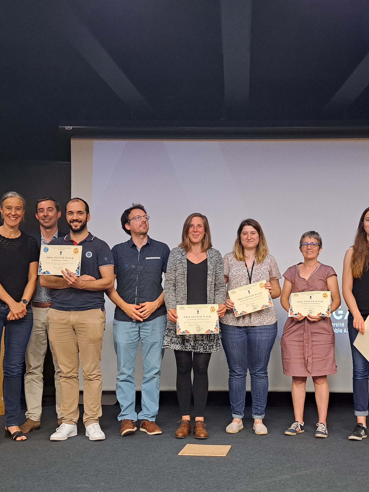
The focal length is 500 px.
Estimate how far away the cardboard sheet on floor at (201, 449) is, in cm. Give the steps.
Edges: (181, 449), (228, 451)
Real size: about 29.4 cm
Size in pixels = sqrt((228 - 181)^2 + (451 - 449)^2) = 47 px
Distance = focal length * real size / size in pixels = 500 * 29.4 / 47 = 312.8 cm
